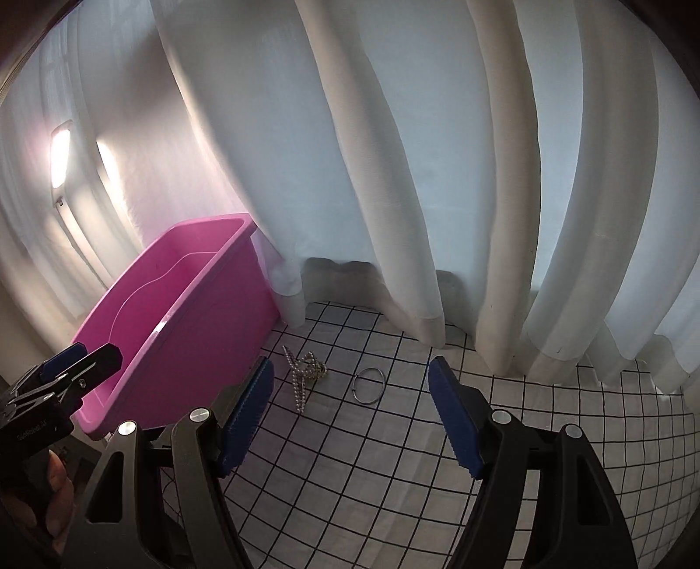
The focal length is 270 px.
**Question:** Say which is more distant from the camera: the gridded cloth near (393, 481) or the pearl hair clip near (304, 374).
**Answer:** pearl hair clip

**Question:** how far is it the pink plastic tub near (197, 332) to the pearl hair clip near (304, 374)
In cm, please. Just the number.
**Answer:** 15.0

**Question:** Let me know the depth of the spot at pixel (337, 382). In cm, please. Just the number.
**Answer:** 35.3

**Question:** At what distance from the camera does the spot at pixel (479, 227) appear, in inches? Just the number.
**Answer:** 10.0

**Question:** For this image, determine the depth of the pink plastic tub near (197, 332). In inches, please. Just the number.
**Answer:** 10.7

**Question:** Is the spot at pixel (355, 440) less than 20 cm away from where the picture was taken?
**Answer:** No.

